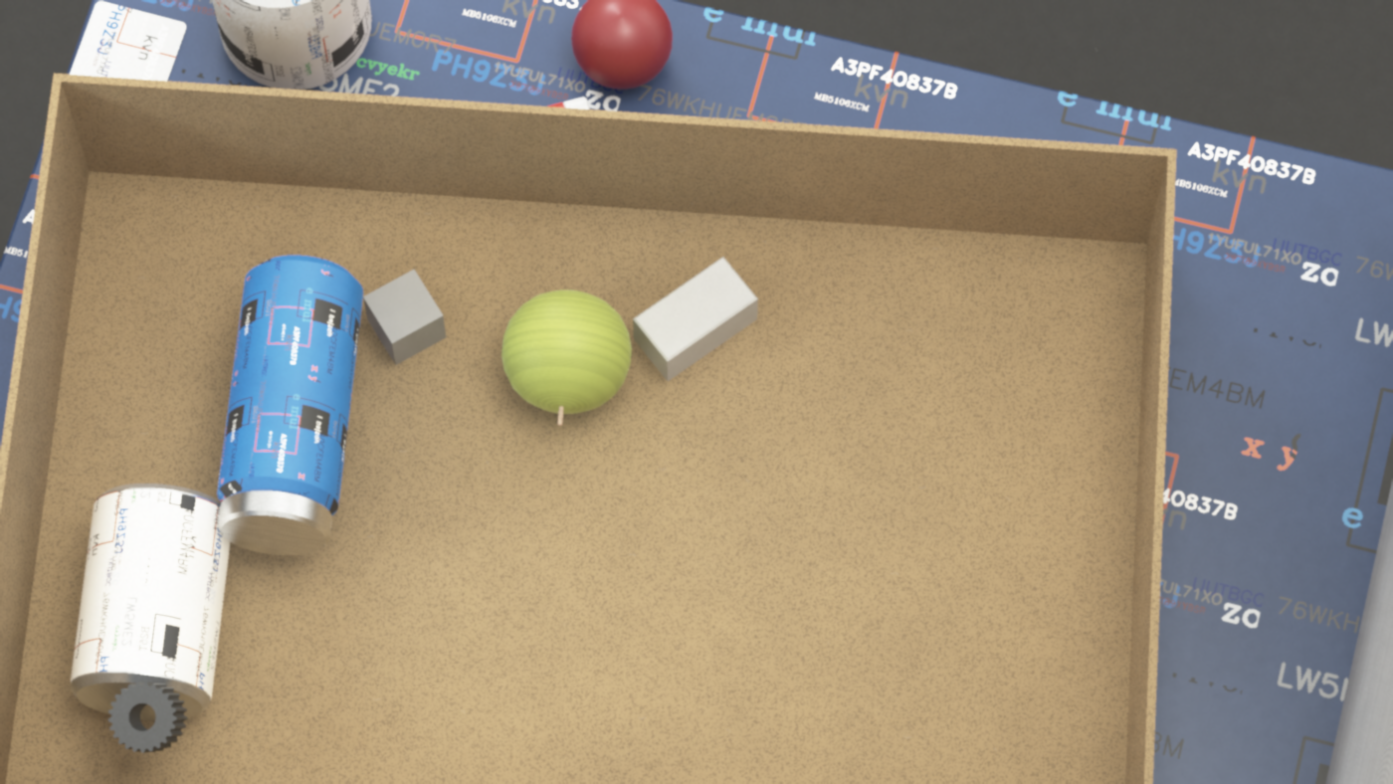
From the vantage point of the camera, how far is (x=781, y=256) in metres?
2.430

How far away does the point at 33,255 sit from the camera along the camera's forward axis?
2303 millimetres

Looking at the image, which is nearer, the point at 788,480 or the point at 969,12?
the point at 788,480

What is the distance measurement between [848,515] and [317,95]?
14.36 inches

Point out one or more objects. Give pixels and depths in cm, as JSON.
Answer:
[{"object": "jar", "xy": [289, 405], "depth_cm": 230.2}, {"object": "gear", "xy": [132, 723], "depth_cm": 224.9}]

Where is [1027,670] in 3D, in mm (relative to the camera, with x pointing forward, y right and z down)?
(2342, 177, 149)

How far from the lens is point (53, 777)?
2.320m

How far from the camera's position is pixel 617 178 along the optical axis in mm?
2404

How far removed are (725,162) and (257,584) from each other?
34.0cm

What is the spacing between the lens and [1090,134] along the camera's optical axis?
2.460m

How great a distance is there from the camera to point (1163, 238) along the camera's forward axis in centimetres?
231.5

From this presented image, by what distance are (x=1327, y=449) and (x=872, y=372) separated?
25.2 centimetres

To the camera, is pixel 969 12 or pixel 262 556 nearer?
pixel 262 556

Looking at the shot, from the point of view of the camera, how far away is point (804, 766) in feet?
7.619

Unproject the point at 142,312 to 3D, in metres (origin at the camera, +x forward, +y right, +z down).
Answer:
(2.417, -0.306, -0.044)

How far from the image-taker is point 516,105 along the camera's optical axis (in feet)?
7.658

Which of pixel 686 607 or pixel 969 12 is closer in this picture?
pixel 686 607

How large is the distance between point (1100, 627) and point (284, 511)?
44.2cm
